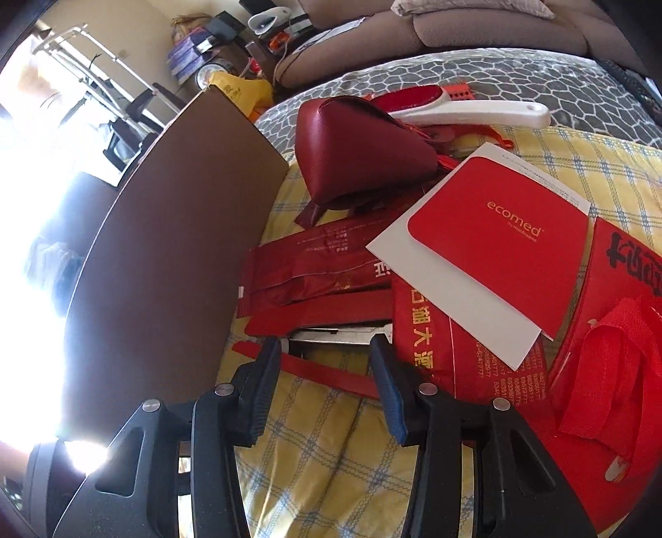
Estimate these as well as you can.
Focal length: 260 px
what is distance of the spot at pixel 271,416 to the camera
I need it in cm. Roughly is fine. 17
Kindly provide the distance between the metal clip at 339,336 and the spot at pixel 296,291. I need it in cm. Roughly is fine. 5
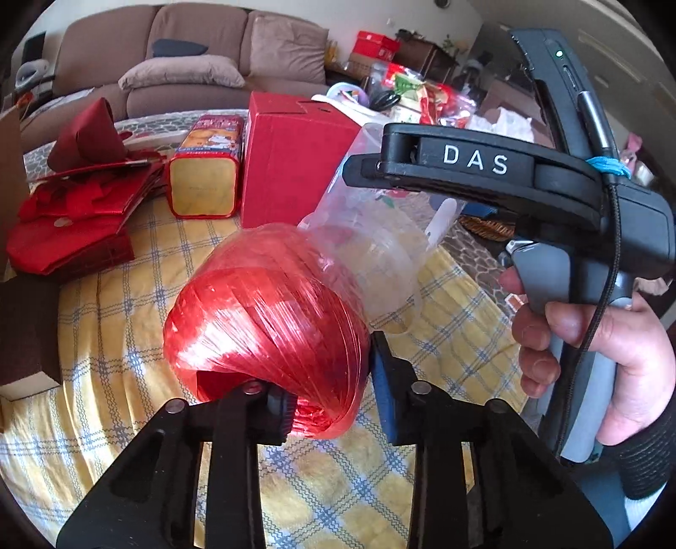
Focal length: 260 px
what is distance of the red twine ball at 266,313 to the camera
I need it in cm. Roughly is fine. 9
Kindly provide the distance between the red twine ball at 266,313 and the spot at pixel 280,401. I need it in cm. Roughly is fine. 3
